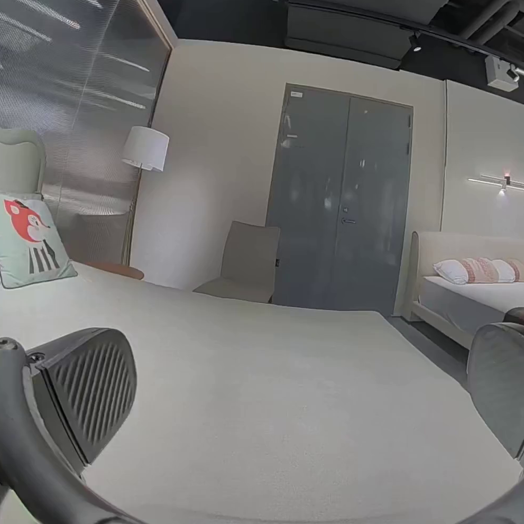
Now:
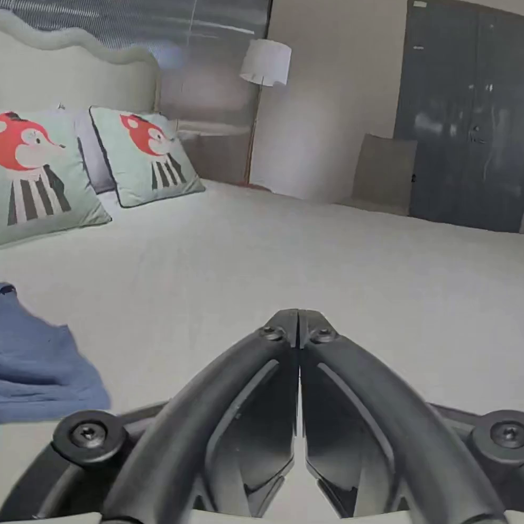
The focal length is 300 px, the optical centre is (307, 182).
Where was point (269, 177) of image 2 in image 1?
[144, 259]
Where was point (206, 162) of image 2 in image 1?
[86, 242]
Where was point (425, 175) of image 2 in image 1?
[297, 255]
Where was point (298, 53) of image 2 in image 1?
[177, 141]
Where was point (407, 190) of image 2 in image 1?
[272, 273]
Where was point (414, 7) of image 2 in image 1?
[290, 97]
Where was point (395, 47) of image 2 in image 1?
[270, 135]
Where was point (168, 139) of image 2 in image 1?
[45, 226]
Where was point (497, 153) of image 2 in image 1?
[367, 230]
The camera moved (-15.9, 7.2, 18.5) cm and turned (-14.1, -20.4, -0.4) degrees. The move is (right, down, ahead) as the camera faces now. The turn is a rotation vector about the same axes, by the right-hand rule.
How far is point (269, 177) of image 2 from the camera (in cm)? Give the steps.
In image 1: (144, 259)
Lens distortion: too large to triangulate
Depth ≈ 304.5 cm
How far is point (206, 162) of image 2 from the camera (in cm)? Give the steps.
In image 1: (86, 242)
Lens distortion: too large to triangulate
Depth ≈ 227.0 cm
